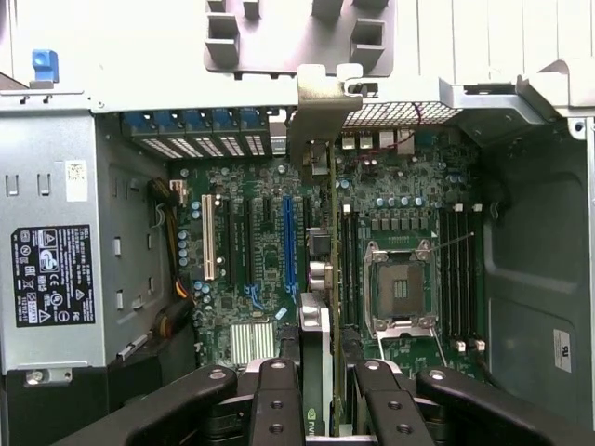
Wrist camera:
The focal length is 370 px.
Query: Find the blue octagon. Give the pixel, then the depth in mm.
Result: No blue octagon in view, so I can't say.
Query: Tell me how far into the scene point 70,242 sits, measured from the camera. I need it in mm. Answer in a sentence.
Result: From the viewpoint of this photo, point 70,242 is 233 mm away.
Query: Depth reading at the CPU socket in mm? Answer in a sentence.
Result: The camera sees the CPU socket at a depth of 384 mm.
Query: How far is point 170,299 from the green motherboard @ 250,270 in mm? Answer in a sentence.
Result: The distance separating point 170,299 and the green motherboard @ 250,270 is roughly 84 mm.
